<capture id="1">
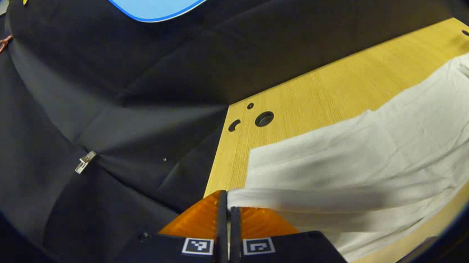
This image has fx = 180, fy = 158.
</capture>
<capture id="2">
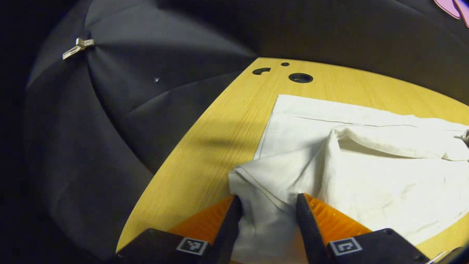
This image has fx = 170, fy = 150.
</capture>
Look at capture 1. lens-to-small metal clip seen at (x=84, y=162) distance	46 cm
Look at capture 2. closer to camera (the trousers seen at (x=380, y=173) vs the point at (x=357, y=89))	the trousers seen at (x=380, y=173)
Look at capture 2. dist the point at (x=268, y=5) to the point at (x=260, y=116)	31 cm
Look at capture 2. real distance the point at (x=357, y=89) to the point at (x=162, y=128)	55 cm
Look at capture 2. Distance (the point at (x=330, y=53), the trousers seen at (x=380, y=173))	38 cm
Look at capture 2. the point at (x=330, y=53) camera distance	34 cm
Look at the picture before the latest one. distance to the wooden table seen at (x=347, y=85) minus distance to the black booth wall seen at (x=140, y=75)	-7 cm
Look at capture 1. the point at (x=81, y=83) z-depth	42 cm
